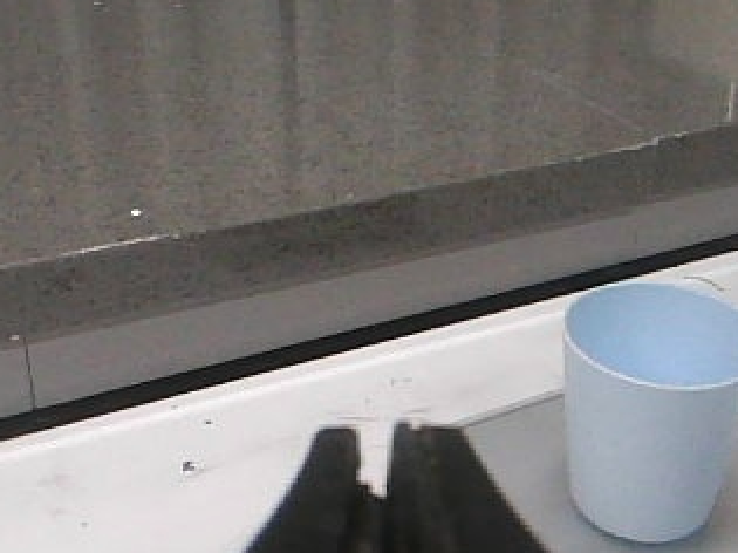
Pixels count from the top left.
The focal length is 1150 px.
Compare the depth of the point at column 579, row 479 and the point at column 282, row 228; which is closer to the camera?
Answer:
The point at column 579, row 479.
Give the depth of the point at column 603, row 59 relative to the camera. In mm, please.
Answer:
814 mm.
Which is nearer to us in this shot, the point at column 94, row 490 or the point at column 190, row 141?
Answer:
The point at column 94, row 490.
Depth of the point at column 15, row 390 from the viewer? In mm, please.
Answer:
575 mm.
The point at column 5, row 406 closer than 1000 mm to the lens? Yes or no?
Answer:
Yes.
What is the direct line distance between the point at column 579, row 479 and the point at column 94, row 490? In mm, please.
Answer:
229 mm.
